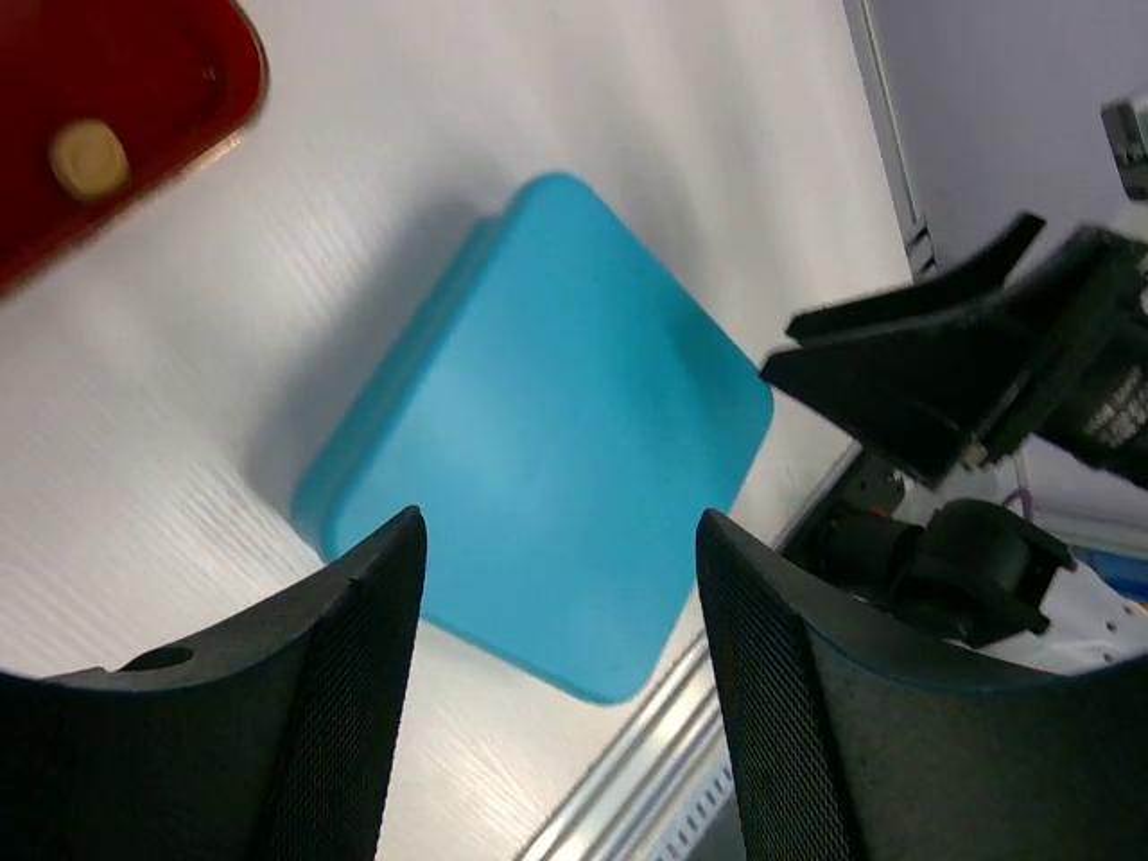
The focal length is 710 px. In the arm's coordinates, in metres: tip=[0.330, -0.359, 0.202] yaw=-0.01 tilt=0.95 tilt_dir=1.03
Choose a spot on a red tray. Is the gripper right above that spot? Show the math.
Red tray: at (169, 70)
Spot straight below the gripper: (359, 458)
Error right in the image ≈ -0.046 m
Error up in the image ≈ 0.137 m
Image right, in the arm's axes = (cos(yaw), sin(yaw)) = (cos(-0.01), sin(-0.01)) = (1.000, -0.010)
Image up, in the arm's axes = (-sin(yaw), cos(yaw)) = (0.010, 1.000)
Move = error right × image right + error up × image up = -0.046 × (1.000, -0.010) + 0.137 × (0.010, 1.000) = (-0.045, 0.137) m
Target = tip + move = (0.330, -0.359) + (-0.045, 0.137) = (0.285, -0.222) m
Length of the move = √((-0.045)² + 0.137²) = 0.144 m
Lined up (within 0.02 m)? 0.144 ≥ 0.02, so no
